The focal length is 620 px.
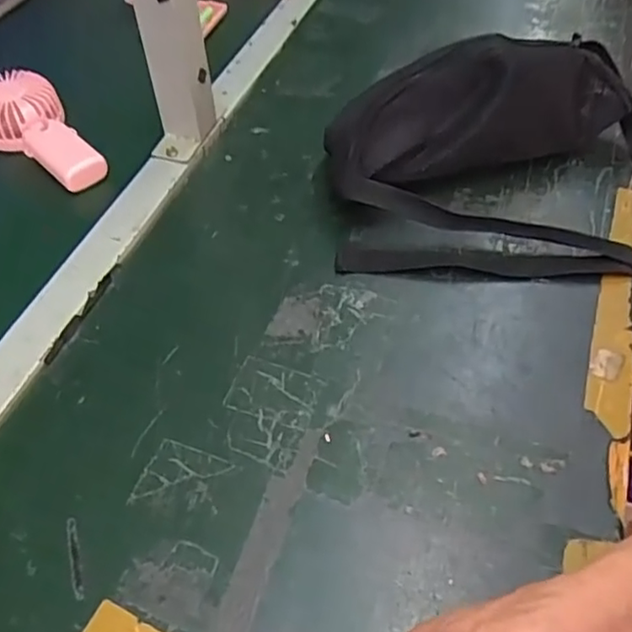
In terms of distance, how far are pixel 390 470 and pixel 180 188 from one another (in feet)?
1.085

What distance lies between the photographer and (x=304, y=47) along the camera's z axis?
28.95 inches

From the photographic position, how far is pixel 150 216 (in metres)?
0.549

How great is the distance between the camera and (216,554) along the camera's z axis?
14.22 inches

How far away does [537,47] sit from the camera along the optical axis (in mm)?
556

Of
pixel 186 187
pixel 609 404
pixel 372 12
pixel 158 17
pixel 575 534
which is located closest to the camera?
pixel 575 534

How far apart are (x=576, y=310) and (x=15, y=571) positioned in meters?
0.413

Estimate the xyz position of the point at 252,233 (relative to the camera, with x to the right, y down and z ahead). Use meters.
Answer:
(-0.056, -0.071, 0.544)

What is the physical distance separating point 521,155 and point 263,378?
0.310 meters

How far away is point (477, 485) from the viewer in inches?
15.03

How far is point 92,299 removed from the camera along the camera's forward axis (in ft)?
1.599

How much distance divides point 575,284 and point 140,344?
334 millimetres

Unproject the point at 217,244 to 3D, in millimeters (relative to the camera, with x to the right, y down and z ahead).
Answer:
(-84, -61, 535)

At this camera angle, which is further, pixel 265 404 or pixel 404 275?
pixel 404 275

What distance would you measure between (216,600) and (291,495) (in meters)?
0.074

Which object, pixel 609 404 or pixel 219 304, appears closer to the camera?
pixel 609 404

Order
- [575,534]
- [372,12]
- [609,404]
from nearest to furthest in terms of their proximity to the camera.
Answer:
[575,534] → [609,404] → [372,12]

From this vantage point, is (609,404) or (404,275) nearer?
(609,404)

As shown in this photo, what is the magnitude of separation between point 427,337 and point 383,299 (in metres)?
0.048

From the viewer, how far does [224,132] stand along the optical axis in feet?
2.111

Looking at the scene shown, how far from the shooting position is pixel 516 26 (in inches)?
29.83

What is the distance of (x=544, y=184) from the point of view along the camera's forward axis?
0.566 meters

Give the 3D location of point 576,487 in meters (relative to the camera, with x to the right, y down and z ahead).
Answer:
(0.158, 0.104, 0.377)
